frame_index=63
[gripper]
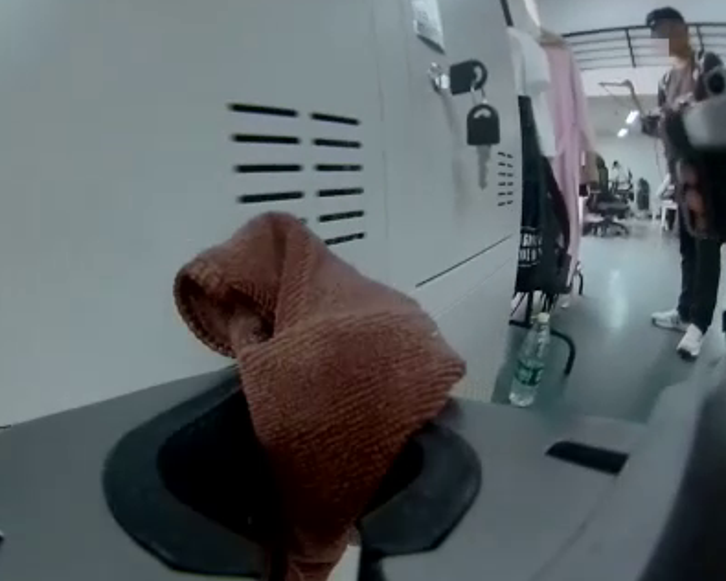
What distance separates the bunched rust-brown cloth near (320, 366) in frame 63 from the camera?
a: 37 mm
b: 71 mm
b: 71 mm
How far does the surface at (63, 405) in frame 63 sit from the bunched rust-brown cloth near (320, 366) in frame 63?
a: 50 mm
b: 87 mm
b: 87 mm
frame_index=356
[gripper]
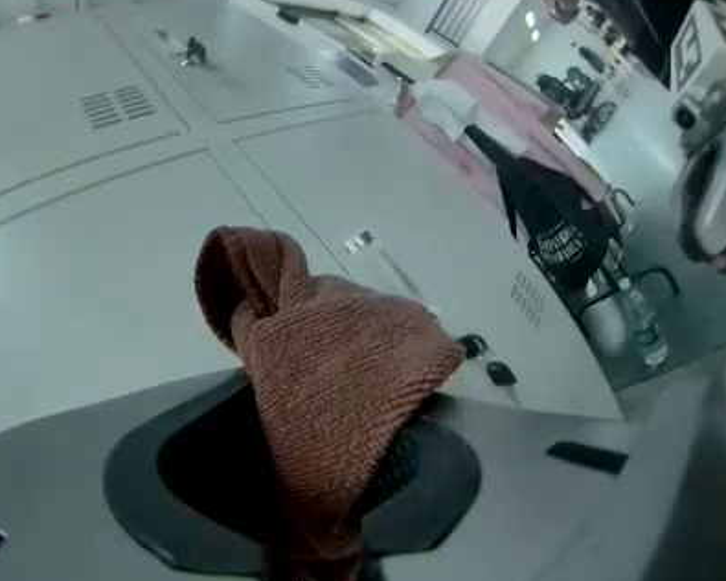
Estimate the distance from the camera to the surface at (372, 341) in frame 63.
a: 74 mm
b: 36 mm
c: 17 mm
a: 74 mm
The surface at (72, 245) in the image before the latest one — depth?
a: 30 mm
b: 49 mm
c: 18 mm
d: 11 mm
b: 49 mm
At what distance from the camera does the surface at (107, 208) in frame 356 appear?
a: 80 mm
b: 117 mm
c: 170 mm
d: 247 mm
c: 170 mm
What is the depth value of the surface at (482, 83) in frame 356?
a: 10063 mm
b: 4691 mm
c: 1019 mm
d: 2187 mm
c: 1019 mm
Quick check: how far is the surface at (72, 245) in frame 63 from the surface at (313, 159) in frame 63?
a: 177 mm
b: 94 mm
b: 94 mm
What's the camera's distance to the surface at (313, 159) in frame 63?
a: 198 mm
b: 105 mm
b: 105 mm
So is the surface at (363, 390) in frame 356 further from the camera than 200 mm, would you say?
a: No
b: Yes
a: No
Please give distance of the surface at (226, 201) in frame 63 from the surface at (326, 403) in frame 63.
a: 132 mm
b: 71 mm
b: 71 mm
